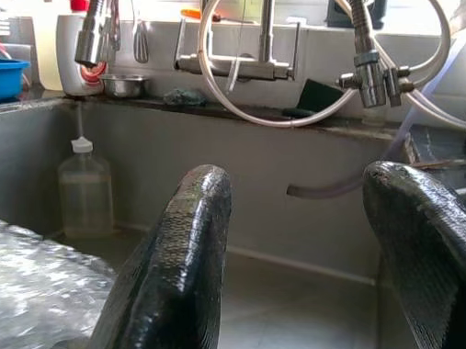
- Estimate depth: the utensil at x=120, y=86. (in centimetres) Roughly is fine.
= 60
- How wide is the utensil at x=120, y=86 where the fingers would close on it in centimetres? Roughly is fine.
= 4
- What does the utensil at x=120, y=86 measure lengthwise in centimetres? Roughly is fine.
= 7
